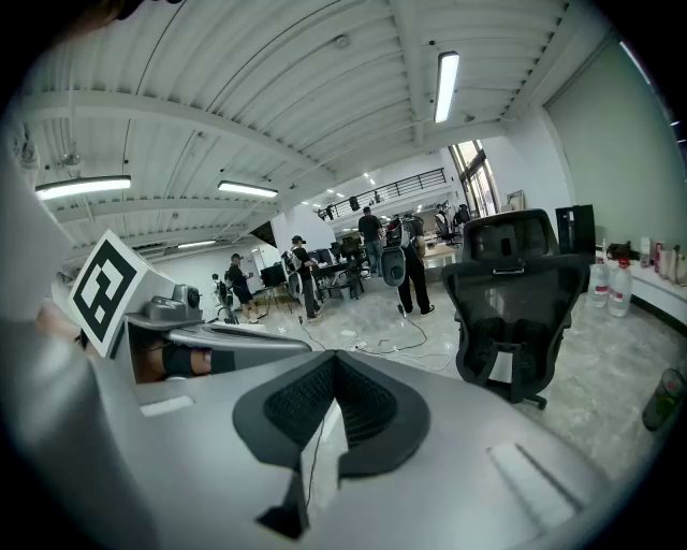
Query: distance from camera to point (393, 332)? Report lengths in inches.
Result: Maybe 75.9 inches.
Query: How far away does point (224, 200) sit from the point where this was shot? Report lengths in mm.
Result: The depth is 2830 millimeters.
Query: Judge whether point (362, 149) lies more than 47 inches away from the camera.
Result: yes
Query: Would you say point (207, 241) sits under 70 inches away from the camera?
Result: no
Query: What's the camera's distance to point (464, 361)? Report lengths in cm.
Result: 62.4 centimeters from the camera.
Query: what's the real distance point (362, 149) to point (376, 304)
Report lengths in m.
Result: approx 3.019 meters
